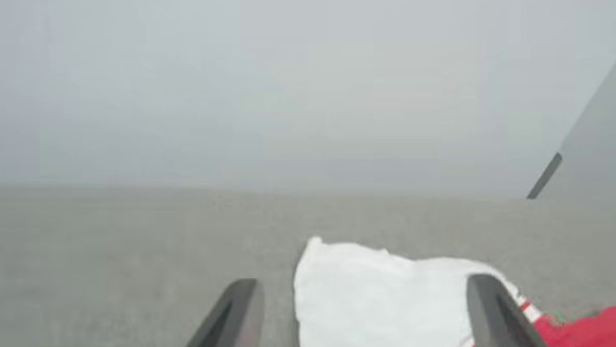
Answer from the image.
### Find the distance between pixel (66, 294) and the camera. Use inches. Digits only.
11.0

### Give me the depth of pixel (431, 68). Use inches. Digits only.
21.6

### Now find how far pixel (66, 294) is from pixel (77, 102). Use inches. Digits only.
10.5

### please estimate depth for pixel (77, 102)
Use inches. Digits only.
19.7

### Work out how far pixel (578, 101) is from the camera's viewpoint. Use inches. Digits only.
24.6

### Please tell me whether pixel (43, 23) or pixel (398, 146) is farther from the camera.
pixel (398, 146)

